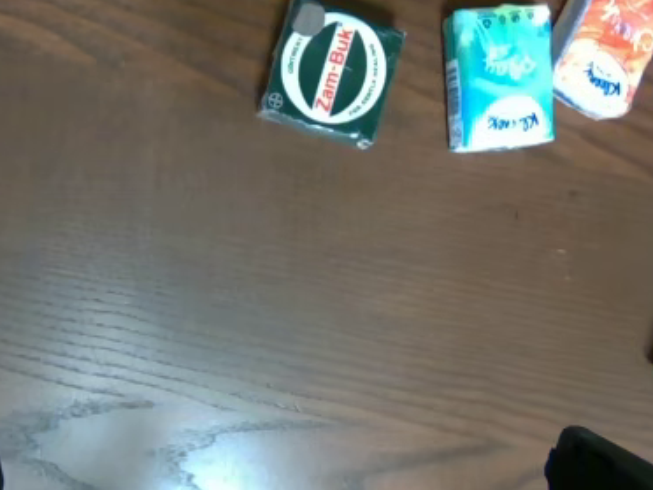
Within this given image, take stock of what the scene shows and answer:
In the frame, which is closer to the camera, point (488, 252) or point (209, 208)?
point (209, 208)

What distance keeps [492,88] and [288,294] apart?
157mm

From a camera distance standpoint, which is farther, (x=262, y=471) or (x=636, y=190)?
(x=636, y=190)

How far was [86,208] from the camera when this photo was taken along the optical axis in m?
0.301

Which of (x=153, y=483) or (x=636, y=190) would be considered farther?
(x=636, y=190)

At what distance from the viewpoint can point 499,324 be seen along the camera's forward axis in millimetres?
363

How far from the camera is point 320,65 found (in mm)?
297

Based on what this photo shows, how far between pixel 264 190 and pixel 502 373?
189 millimetres

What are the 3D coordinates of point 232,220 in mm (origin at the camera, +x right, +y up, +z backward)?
(-54, 14, -320)

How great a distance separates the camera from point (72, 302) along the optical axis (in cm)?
30.5

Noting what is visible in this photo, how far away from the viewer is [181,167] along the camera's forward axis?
31.0 centimetres

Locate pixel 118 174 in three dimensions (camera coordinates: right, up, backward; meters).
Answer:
(-0.114, 0.039, -0.303)

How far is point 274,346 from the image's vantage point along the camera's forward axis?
0.333 metres

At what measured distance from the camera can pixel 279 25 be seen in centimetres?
31.4

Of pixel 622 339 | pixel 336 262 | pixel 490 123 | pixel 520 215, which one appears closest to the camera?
pixel 490 123

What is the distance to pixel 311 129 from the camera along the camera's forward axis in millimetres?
303

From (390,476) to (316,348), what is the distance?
0.321 feet

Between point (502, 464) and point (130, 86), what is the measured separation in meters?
0.324

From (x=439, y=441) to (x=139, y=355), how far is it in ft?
0.635

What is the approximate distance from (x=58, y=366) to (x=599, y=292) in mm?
332

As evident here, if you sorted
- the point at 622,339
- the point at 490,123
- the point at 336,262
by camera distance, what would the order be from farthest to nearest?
the point at 622,339
the point at 336,262
the point at 490,123

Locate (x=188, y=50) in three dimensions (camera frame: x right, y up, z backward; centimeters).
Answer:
(-7.5, 10.5, -30.4)

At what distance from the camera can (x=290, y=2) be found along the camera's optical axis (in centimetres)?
31.4
